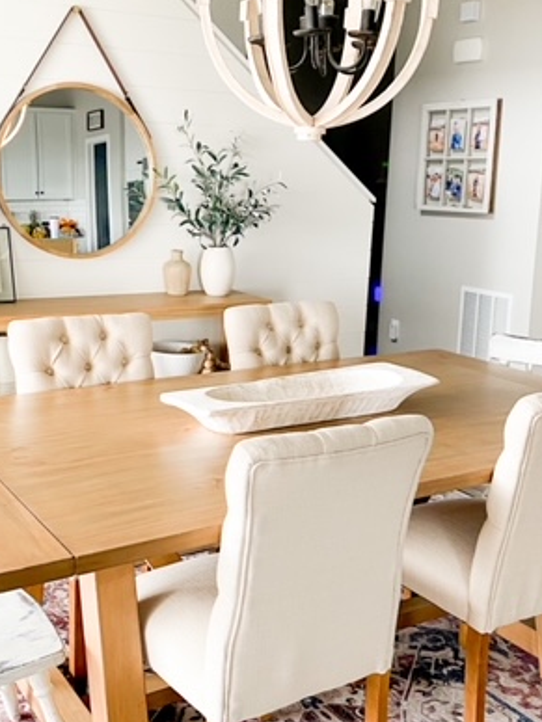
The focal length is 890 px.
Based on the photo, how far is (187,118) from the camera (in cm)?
385

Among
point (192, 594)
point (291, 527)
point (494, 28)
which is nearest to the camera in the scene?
point (291, 527)

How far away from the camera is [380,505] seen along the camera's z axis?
168 cm

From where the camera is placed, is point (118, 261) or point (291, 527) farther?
point (118, 261)

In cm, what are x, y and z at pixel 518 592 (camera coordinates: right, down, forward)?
(56, 53, 205)

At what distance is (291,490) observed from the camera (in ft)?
5.00

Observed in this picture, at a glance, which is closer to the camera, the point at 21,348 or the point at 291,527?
the point at 291,527

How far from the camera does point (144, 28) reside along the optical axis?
3.66 metres

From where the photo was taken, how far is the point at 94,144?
3.64 metres

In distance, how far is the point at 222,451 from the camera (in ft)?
6.80

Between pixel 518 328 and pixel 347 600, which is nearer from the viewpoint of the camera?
pixel 347 600

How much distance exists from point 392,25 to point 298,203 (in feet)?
7.19

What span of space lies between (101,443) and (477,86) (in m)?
3.96

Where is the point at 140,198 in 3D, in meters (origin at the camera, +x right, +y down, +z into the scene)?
(-0.56, -0.70, 3.80)

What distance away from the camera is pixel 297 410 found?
220 centimetres

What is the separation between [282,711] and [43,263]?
6.75 ft

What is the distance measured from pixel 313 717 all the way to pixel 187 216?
2221 millimetres

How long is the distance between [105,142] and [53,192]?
0.31 metres

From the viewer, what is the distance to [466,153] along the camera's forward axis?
17.6ft

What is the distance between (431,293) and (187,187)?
232 centimetres

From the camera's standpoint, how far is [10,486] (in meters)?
1.81

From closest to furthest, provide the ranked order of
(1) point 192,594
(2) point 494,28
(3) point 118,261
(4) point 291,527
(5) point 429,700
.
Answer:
(4) point 291,527, (1) point 192,594, (5) point 429,700, (3) point 118,261, (2) point 494,28

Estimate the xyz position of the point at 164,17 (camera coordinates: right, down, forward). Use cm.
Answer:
(-44, -143, 370)
